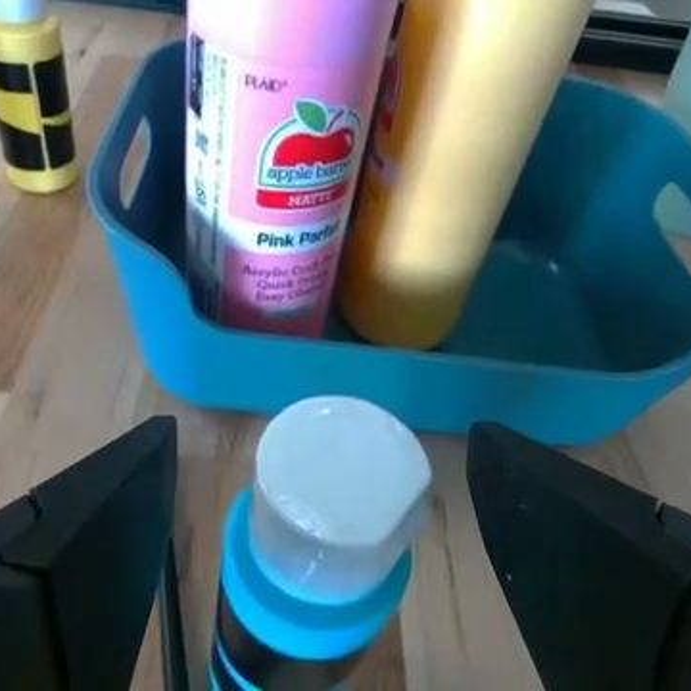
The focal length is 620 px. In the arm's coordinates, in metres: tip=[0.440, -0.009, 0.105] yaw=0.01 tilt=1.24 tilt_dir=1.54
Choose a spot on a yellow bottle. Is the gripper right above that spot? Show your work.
Yellow bottle: pixel (450, 164)
Where the gripper would land: (328, 458)
Gap right in the picture ≈ 0.042 m
Gap up in the picture ≈ 0.108 m
Picture right, in the arm's axes = (cos(yaw), sin(yaw)) = (cos(0.01), sin(0.01)) = (1.000, 0.010)
Picture up, in the arm's axes = (-sin(yaw), cos(yaw)) = (-0.010, 1.000)
Move = gap right × picture right + gap up × picture up = 0.042 × (1.000, 0.010) + 0.108 × (-0.010, 1.000) = (0.041, 0.108) m
New position = tip + move = (0.440, -0.009) + (0.041, 0.108) = (0.481, 0.099) m
Length of the move = √(0.041² + 0.108²) = 0.116 m
Lined up (within 0.02 m)? 0.116 ≥ 0.02, so no
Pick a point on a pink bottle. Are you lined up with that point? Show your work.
Pink bottle: pixel (277, 164)
Where the gripper would land: (328, 458)
Gap right in the picture ≈ -0.011 m
Gap up in the picture ≈ 0.074 m
Picture right, in the arm's axes = (cos(yaw), sin(yaw)) = (cos(0.01), sin(0.01)) = (1.000, 0.010)
Picture up, in the arm's axes = (-sin(yaw), cos(yaw)) = (-0.010, 1.000)
Move = gap right × picture right + gap up × picture up = -0.011 × (1.000, 0.010) + 0.074 × (-0.010, 1.000) = (-0.012, 0.074) m
New position = tip + move = (0.440, -0.009) + (-0.012, 0.074) = (0.428, 0.065) m
Length of the move = √((-0.012)² + 0.074²) = 0.075 m
Lined up (within 0.02 m)? 0.075 ≥ 0.02, so no
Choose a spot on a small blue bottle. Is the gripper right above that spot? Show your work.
Small blue bottle: pixel (313, 519)
Where the gripper would land: (328, 458)
Gap right in the picture ≈ -0.005 m
Gap up in the picture ≈ -0.021 m
Picture right, in the arm's axes = (cos(yaw), sin(yaw)) = (cos(0.01), sin(0.01)) = (1.000, 0.010)
Picture up, in the arm's axes = (-sin(yaw), cos(yaw)) = (-0.010, 1.000)
Move = gap right × picture right + gap up × picture up = -0.005 × (1.000, 0.010) + (-0.021) × (-0.010, 1.000) = (-0.005, -0.021) m
New position = tip + move = (0.440, -0.009) + (-0.005, -0.021) = (0.435, -0.030) m
Length of the move = √((-0.005)² + (-0.021)²) = 0.022 m
Lined up (within 0.02 m)? 0.022 ≥ 0.02, so no
